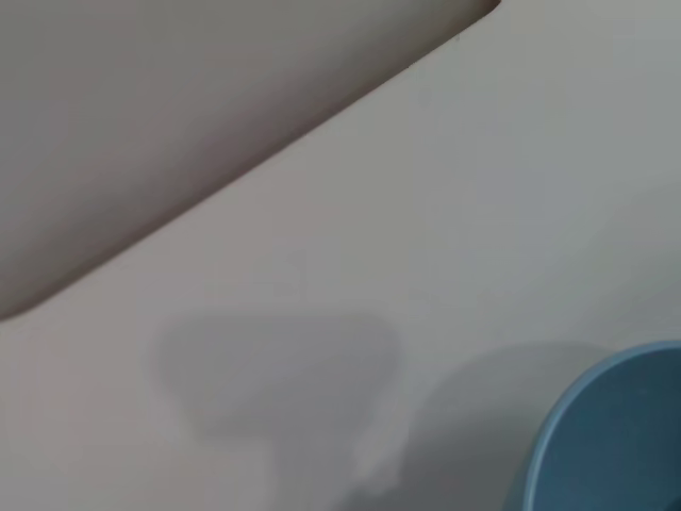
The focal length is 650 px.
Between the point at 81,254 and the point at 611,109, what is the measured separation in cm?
28.2

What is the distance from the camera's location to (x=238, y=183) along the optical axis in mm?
326

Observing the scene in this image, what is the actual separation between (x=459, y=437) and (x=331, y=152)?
0.506ft

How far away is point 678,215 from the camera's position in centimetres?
31.2

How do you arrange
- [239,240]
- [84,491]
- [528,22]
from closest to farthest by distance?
[84,491], [239,240], [528,22]

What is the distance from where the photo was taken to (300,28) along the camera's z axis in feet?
1.028

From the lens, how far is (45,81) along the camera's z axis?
0.241m

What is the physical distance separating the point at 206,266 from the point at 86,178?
0.214 feet

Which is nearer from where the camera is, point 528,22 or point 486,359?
point 486,359

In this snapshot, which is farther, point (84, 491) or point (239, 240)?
point (239, 240)

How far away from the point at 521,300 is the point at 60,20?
0.709ft

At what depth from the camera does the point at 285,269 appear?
301 mm

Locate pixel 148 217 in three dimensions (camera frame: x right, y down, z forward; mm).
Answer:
(-95, -21, 335)

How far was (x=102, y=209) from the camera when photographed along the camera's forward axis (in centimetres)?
31.0

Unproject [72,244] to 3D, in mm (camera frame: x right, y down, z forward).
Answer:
(-125, -7, 314)

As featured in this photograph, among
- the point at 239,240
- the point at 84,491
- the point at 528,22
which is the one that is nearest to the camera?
the point at 84,491

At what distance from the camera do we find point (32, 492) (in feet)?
0.837

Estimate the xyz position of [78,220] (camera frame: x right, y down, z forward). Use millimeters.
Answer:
(-119, -17, 304)

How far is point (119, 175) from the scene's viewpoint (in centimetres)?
30.1

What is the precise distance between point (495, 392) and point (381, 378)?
0.156ft

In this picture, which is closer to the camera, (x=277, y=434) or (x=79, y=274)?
(x=277, y=434)

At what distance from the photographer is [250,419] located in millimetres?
268
